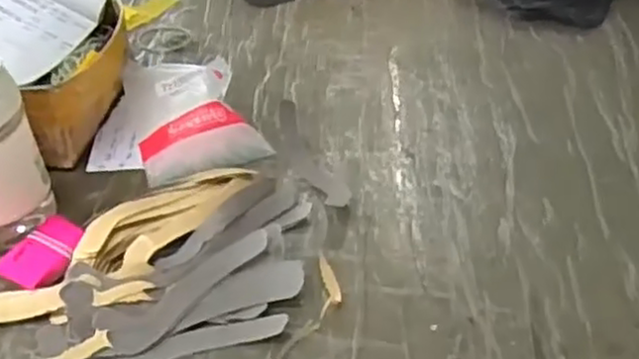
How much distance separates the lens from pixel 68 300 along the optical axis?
1.778 feet

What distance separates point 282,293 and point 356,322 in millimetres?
59

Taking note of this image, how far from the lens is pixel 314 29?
0.85 metres

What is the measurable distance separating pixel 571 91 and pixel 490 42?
0.12 meters

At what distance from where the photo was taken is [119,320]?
20.85 inches

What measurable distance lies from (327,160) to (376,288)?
154 millimetres

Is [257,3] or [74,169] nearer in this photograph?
[74,169]

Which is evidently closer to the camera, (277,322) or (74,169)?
(277,322)

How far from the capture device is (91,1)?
0.77m

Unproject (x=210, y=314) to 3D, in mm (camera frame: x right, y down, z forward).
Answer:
(-81, 100, 541)

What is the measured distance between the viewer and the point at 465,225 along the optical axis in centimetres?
60.8

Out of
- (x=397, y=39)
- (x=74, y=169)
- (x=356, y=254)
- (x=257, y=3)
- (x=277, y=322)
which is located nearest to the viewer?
(x=277, y=322)

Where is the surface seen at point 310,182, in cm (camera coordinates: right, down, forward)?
(-0.8, 0.3, 64.8)

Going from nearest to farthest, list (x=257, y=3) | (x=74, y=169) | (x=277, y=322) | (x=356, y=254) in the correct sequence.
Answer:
(x=277, y=322) → (x=356, y=254) → (x=74, y=169) → (x=257, y=3)

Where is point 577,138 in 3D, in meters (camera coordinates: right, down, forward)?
(0.240, -0.038, 0.688)

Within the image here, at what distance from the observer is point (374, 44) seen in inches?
32.26

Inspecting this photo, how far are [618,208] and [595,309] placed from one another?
116 mm

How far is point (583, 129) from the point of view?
2.286 feet

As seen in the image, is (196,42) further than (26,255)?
Yes

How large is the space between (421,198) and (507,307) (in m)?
0.13

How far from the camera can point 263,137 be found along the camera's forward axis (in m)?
0.70

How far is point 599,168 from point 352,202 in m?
0.22

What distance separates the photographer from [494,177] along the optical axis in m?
0.65
